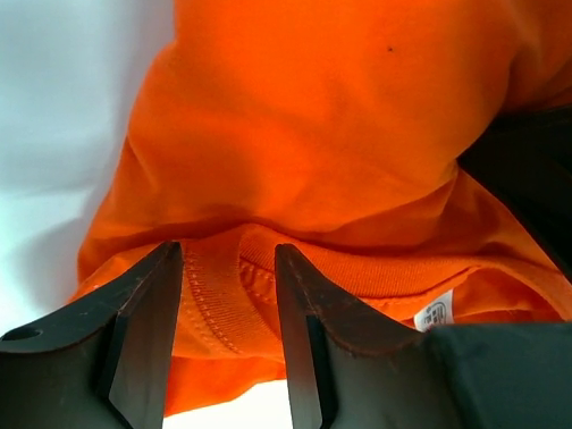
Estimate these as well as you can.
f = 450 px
Q1. Moving the small white tag at <438, 312> toward the orange t-shirt at <343, 57>: up or down, as seen in the picture?
[A] up [B] down
A1. [A]

Q2. Which side of the small white tag at <438, 312> is the orange t-shirt at <343, 57> on in the image, left or right?
[A] left [B] right
A2. [A]

Q3. If the orange t-shirt at <343, 57> were pushed to the small white tag at <438, 312>, would it move closer to the viewer or farther from the viewer?
[A] closer [B] farther
A3. [B]

